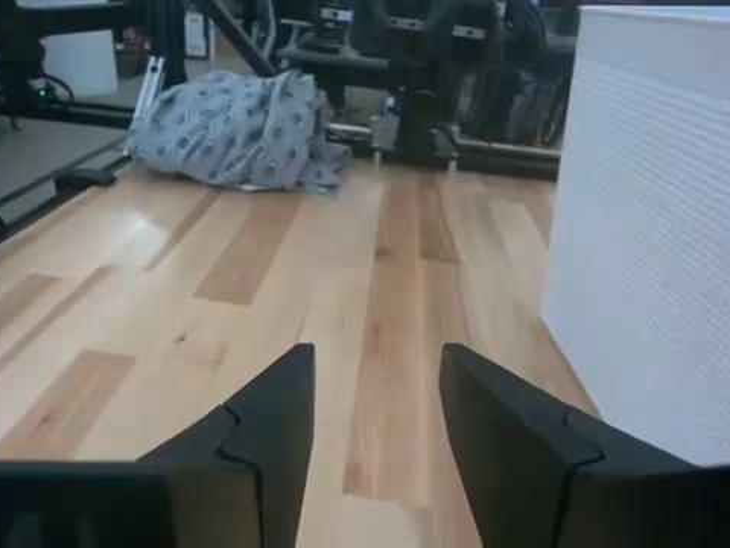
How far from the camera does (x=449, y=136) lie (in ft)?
2.338

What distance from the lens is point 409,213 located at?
56.3 centimetres

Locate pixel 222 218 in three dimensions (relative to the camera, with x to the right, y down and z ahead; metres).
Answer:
(-0.146, -0.057, 0.496)

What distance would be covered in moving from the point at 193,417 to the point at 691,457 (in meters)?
0.248

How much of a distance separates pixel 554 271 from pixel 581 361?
70 millimetres

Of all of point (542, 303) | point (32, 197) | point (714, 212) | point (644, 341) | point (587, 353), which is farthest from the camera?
point (32, 197)

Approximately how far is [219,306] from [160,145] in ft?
0.897

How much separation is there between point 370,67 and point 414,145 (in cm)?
53.9

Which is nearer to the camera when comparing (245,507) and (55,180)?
(245,507)

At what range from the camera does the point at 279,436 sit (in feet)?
0.217

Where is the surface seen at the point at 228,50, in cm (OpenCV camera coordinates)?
(-19.2, -31.3, 68.2)

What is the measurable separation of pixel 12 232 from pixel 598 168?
0.467 m

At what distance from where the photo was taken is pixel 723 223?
0.673 feet

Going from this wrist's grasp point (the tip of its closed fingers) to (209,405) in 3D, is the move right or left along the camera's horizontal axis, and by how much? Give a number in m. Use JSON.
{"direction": "left", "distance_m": 0.093}

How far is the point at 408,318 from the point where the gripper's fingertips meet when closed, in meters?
0.276

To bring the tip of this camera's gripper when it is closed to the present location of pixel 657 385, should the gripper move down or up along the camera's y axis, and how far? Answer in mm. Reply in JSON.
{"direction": "down", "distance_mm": 37}

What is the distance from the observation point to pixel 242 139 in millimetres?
542

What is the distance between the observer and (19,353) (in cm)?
29.1

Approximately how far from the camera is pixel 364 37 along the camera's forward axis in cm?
51.8

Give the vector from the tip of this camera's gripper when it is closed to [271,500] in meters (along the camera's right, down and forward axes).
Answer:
(-0.015, 0.010, -0.047)

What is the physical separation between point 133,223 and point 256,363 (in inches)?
9.37

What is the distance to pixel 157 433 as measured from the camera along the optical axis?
257 millimetres

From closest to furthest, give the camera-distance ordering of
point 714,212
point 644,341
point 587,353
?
point 714,212, point 644,341, point 587,353

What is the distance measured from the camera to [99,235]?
1.421 ft

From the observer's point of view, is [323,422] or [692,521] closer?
[692,521]

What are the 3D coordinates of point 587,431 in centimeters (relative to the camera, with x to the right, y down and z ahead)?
(3.0, 2.1, 6.8)

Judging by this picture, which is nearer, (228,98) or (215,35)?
(228,98)
